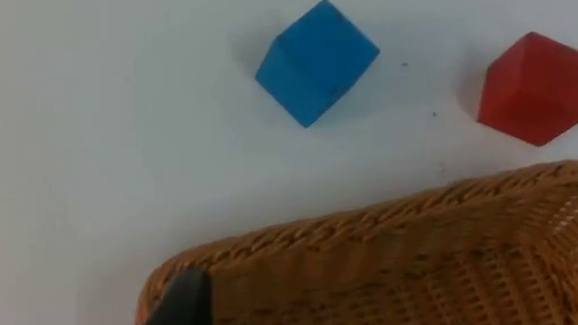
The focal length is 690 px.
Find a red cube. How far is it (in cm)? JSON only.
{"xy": [535, 100], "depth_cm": 43.8}
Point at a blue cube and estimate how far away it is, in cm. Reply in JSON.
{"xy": [315, 60], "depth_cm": 41.6}
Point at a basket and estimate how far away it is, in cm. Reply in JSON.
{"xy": [457, 282], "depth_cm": 41.2}
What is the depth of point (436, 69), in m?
0.493
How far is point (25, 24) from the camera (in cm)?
44.3
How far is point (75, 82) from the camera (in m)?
0.432
